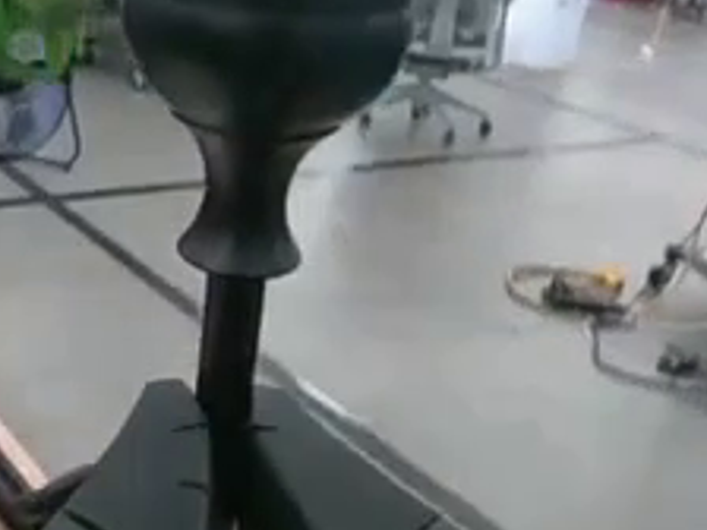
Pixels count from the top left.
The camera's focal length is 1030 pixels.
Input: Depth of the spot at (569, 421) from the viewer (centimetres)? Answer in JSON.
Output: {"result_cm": 277.5}
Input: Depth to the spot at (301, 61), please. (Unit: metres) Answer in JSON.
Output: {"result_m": 0.087}
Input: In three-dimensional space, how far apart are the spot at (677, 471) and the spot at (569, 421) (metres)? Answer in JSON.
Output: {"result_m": 0.265}
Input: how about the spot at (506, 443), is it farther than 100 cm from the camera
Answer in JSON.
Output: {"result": true}
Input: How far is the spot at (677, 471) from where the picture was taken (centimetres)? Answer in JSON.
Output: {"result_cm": 266.3}
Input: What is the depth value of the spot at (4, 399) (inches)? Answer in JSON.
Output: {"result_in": 88.2}
